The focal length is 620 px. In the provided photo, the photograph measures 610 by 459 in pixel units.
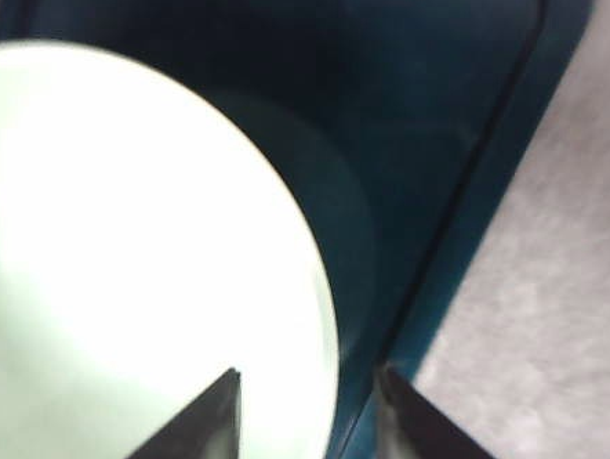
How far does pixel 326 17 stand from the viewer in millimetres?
176

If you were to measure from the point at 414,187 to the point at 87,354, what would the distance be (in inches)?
4.43

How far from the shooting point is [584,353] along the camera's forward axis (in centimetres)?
17.8

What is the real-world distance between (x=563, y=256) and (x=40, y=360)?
158 millimetres

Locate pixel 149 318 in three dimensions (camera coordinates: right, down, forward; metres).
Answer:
(-0.048, 0.027, 0.192)

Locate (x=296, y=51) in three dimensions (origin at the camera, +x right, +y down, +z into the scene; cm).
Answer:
(-0.3, -5.1, 17.9)

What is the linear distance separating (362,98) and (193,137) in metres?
0.049

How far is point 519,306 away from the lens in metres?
0.180

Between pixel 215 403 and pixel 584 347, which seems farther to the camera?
pixel 584 347

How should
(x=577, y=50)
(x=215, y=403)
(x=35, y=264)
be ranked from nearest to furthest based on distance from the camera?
(x=215, y=403)
(x=577, y=50)
(x=35, y=264)

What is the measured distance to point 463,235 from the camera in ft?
0.581

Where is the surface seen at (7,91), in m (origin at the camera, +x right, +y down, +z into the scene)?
(-0.073, -0.034, 0.155)

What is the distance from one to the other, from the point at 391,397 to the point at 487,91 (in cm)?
9.7

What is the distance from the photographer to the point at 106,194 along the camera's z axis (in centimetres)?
18.5

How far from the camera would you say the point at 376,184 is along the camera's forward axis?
179 mm

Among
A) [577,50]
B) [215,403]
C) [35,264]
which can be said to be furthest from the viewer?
[35,264]

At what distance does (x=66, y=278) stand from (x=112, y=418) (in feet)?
0.150

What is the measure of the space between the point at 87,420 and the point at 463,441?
0.138m

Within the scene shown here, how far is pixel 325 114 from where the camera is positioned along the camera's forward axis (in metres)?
0.180

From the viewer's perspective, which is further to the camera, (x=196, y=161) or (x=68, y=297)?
(x=68, y=297)

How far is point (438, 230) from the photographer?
0.178 meters

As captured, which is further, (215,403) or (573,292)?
(573,292)

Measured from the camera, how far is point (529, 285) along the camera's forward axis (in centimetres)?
17.8
